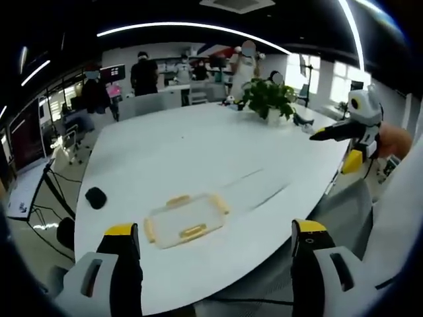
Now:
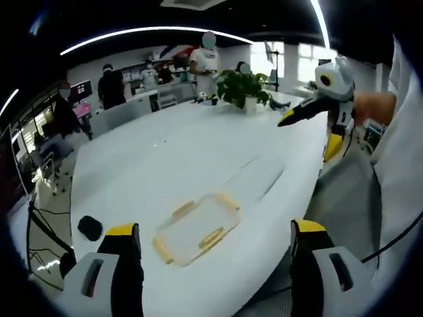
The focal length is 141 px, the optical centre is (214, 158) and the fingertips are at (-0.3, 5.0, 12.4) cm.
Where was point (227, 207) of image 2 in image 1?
[216, 208]
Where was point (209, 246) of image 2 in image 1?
[190, 237]
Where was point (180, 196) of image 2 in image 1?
[179, 189]
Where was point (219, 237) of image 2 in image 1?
[201, 233]
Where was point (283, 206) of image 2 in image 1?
[272, 221]
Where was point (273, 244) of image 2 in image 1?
[252, 252]
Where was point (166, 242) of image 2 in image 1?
[154, 225]
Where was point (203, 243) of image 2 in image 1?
[184, 233]
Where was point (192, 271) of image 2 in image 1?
[168, 254]
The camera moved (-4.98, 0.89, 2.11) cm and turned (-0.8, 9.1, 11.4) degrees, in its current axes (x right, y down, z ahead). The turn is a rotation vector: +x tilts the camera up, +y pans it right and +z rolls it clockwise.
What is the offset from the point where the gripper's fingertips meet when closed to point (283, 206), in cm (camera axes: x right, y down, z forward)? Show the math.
Same point in image 1: (272, 221)
Lens distortion: significant, but it mostly cancels in the depth
With the camera's turn undone = (272, 221) rotated by (0.8, -9.1, -11.4) degrees = (257, 205)
Parallax in x = 257 - 283 = -26 px
Pixels from centre = 257 - 214 = 43 px
Depth = (focal length × move right - pixels from centre × move ahead) / parallax = (141 × (-4.98) - 43 × 2.11) / (-26) = (-702.18 - 90.73) / (-26) = -792.91 / (-26) = 30.5 cm
Right of the camera ≈ 17.0 cm
Down from the camera ≈ 11.8 cm
From the fingertips = (right, down, depth) - fingertips = (17.0, 11.8, 30.5) - (-0.3, 5.0, 12.4) = (17.3, 6.8, 18.1) cm
Would closing now pinch that exact spot? no
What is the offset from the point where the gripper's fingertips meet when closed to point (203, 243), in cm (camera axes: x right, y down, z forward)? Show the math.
Same point in image 1: (184, 233)
Lens distortion: significant, but it mostly cancels in the depth
With the camera's turn undone = (184, 233) rotated by (0.8, -9.1, -11.4) degrees = (176, 240)
Parallax in x = 176 - 203 = -27 px
Pixels from centre = 176 - 214 = -38 px
Depth = (focal length × move right - pixels from centre × move ahead) / parallax = (141 × (-4.98) - (-38) × 2.11) / (-27) = (-702.18 - (-80.18)) / (-27) = -622 / (-27) = 23.0 cm
Right of the camera ≈ -2.1 cm
Down from the camera ≈ 16.0 cm
From the fingertips = (right, down, depth) - fingertips = (-2.1, 16.0, 23.0) - (-0.3, 5.0, 12.4) = (-1.8, 11.0, 10.6) cm
Would closing now pinch that exact spot? no
